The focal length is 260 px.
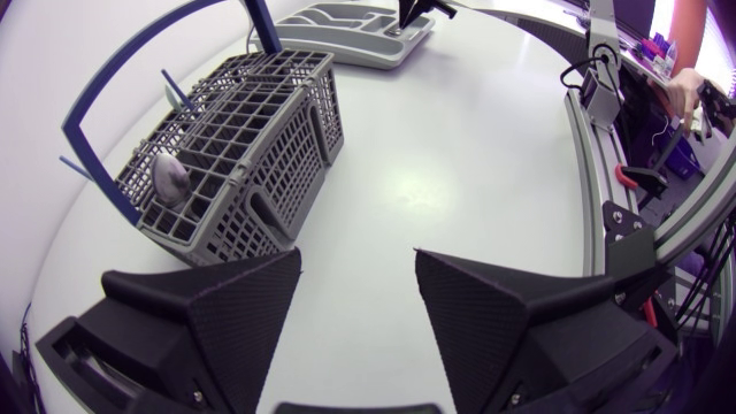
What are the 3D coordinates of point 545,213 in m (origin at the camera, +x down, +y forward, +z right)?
(0.029, 0.236, 0.211)

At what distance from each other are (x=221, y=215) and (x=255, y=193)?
37 millimetres

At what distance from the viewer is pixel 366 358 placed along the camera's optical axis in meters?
0.179

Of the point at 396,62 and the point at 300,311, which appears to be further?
the point at 396,62

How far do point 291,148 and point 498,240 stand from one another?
212 mm

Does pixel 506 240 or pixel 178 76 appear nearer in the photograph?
pixel 506 240

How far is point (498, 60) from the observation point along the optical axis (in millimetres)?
441

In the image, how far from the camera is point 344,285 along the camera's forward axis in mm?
219

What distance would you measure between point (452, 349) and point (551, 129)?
0.392 meters

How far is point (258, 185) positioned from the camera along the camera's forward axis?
0.570 feet

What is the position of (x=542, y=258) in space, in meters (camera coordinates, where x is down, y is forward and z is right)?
(0.071, 0.208, 0.186)

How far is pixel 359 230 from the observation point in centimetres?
25.0

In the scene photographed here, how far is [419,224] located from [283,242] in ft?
0.427

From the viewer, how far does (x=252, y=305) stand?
0.208 ft

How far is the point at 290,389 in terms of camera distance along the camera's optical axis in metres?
0.164

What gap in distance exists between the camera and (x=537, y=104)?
0.350m

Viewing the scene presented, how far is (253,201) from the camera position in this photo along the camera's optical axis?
7.20 inches

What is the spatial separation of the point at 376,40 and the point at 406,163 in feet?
0.982

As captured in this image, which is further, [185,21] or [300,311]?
[185,21]

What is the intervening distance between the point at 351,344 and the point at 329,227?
0.115m

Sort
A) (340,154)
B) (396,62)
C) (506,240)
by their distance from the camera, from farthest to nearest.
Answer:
(396,62) > (340,154) > (506,240)

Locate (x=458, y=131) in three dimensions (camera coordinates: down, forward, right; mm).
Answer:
(-74, 320, 133)

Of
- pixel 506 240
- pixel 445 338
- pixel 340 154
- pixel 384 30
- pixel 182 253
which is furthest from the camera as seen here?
pixel 384 30
